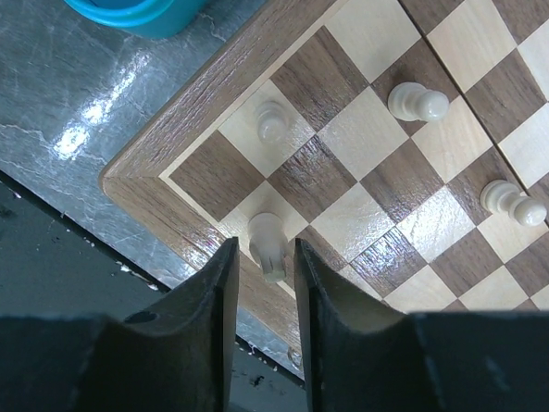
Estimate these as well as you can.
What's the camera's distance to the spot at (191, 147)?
15.4 centimeters
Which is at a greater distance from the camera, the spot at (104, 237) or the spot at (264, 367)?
the spot at (264, 367)
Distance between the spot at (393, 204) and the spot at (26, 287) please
19.6 centimeters
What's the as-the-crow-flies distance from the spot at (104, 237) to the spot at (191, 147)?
7.8 centimeters
